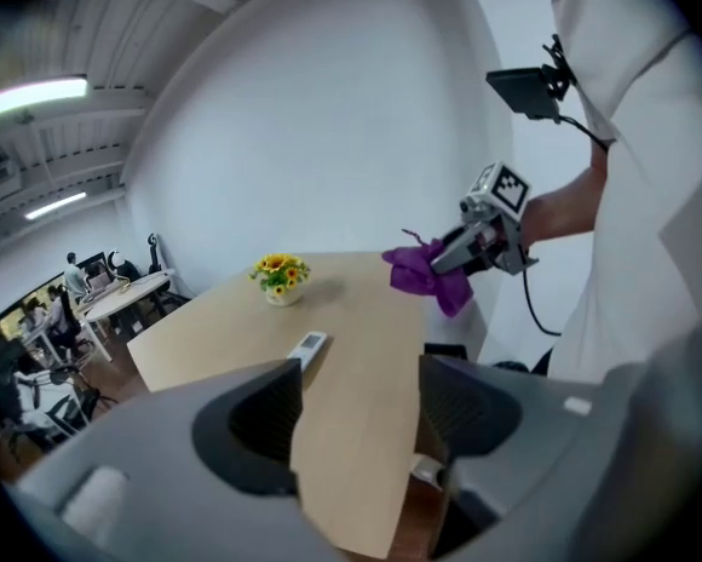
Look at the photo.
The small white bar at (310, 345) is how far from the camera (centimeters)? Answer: 39.0 centimeters
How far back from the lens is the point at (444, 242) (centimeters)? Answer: 29.3 centimeters
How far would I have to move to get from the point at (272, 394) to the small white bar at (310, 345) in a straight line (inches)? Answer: 12.8 inches
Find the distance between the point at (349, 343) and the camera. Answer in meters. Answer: 0.403 meters
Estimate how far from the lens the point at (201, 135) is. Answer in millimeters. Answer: 950 millimeters
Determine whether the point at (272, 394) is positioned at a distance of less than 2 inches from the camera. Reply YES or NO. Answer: NO
